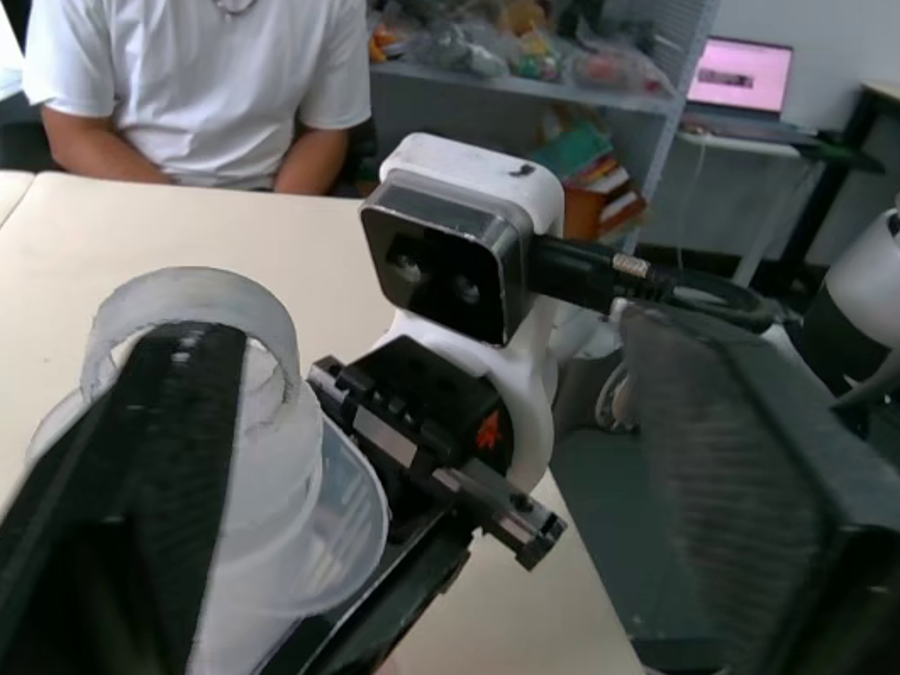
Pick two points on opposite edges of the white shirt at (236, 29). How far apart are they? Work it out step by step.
Real size ≈ 46.5 cm
Edge pixels: (32, 6), (366, 45)
Size in pixels = √((366 - 32)² + (45 - 6)²) = 336 px
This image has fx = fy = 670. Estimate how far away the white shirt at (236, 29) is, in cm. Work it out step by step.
Depth = focal length × real size / size in pixels = 670 × 46.5 / 336 = 92.7 cm
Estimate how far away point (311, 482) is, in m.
0.13
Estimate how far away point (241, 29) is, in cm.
92.5
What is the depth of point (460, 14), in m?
1.51
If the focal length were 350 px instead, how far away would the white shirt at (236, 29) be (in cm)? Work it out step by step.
Depth = focal length × real size / size in pixels = 350 × 46.5 / 336 = 48.4 cm
